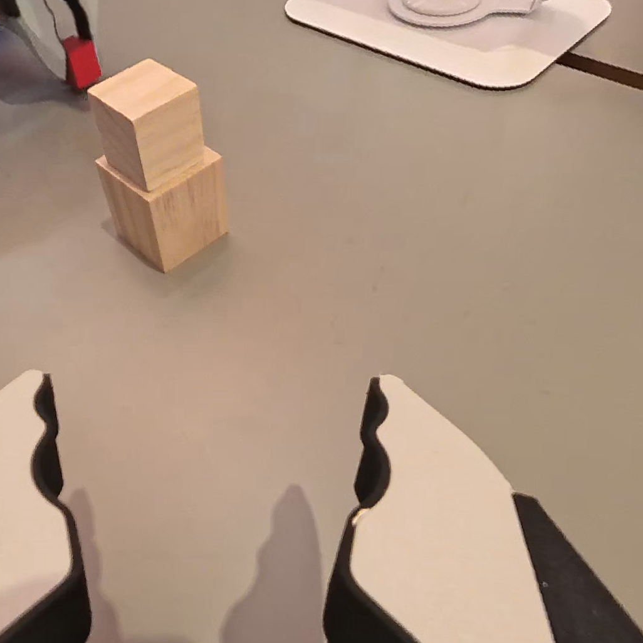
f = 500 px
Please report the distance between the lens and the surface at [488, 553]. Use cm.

approximately 7.8 centimeters

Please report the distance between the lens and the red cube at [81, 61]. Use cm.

approximately 40.4 centimeters

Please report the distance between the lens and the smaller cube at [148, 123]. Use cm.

approximately 24.3 centimeters

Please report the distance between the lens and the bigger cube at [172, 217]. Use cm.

approximately 27.8 centimeters

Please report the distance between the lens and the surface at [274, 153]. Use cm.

approximately 37.8 centimeters

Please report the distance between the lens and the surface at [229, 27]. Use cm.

approximately 49.3 centimeters

